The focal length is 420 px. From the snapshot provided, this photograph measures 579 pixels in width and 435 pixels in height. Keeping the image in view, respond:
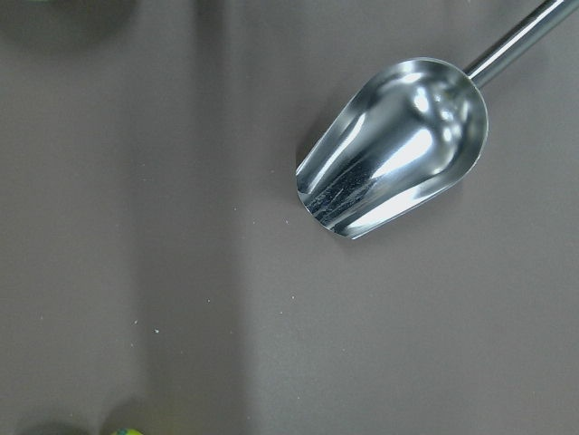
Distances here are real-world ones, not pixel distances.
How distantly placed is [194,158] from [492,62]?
23.2 cm

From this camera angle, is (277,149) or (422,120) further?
(277,149)

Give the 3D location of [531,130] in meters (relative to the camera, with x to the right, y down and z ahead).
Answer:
(0.193, -0.068, 0.334)

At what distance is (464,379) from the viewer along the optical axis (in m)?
0.352

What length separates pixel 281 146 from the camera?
33.9 cm

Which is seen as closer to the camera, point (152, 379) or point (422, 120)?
point (422, 120)

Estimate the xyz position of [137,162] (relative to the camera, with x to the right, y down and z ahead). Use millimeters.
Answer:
(-126, -44, 342)

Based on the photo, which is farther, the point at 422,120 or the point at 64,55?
the point at 64,55

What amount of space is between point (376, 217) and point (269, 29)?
17.1cm

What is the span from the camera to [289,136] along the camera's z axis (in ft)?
1.112

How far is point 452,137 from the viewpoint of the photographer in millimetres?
309

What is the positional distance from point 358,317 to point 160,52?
0.884 feet

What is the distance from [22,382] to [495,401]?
0.405 metres

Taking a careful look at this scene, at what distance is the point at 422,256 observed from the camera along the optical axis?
344 millimetres

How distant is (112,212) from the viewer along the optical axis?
34.6 centimetres

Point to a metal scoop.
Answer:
(393,144)

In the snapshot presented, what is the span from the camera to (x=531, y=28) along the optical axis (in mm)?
283

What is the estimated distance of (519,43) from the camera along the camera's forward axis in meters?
0.287
